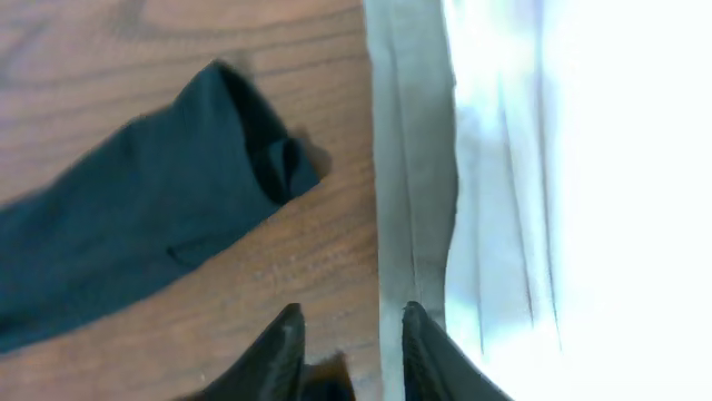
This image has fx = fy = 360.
| distance camera to the surface at column 280, row 138 (millimeters) | 174 |
| the surface at column 280, row 138 → the surface at column 180, row 290 length (millimeters) | 88 |
| more distant of the surface at column 429, row 181 / the surface at column 161, row 223 | surface at column 161, row 223 |
| the surface at column 180, row 290 z-depth (millimeters) | 174 |
| 3D dist the surface at column 369, row 131 to the surface at column 429, row 181 (millimeters) | 39 |
| real distance the surface at column 161, row 223 to the surface at column 126, row 189 (millimeters) | 28 |
| the surface at column 369, row 131 distance from lens (millimeters) | 172 |
| proximity winner the surface at column 126, row 189 vs the surface at column 386, row 243 | surface at column 386, row 243 |
